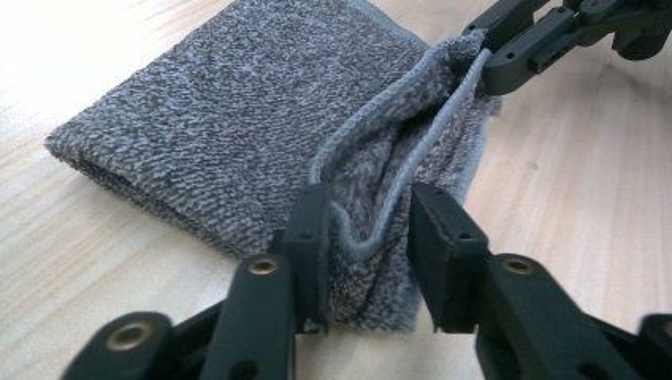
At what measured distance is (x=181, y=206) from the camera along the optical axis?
95 millimetres

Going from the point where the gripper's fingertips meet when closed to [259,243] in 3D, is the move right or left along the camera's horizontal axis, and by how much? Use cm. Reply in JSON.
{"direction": "left", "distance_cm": 3.1}

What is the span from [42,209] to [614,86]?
0.318 m

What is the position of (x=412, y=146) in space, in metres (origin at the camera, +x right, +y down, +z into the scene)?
(0.031, -0.018, 0.141)

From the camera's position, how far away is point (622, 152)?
0.628 feet

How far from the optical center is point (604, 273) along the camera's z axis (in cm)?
14.5

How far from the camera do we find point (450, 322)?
7.6 centimetres

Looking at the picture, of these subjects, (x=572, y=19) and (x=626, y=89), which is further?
(x=626, y=89)

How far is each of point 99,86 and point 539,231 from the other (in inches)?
8.10

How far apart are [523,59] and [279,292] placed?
15.9 cm

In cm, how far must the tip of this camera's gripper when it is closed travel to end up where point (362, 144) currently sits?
3.0

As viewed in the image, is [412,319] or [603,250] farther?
[603,250]

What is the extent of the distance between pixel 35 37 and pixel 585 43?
0.259 m

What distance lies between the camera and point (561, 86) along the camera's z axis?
0.217 meters

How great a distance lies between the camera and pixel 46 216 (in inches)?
4.62

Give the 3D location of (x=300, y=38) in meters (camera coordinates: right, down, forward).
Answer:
(-0.018, -0.075, 0.168)

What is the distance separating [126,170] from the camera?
0.094m

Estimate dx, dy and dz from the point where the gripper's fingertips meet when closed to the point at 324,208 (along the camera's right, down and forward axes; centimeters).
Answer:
(-1.3, -0.3, -2.8)

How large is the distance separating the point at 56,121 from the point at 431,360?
17.0 centimetres

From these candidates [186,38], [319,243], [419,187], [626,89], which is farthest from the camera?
[626,89]

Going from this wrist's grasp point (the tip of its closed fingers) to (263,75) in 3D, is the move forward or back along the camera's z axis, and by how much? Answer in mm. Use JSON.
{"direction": "forward", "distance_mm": 31}

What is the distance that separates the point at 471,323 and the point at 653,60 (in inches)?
12.00

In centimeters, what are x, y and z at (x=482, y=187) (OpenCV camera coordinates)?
(6.8, -0.1, 15.9)

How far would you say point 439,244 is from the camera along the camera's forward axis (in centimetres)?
7.8

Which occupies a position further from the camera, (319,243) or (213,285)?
(213,285)

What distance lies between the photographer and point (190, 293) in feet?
0.368

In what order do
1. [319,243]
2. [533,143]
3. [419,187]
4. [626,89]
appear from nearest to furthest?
[319,243] < [419,187] < [533,143] < [626,89]
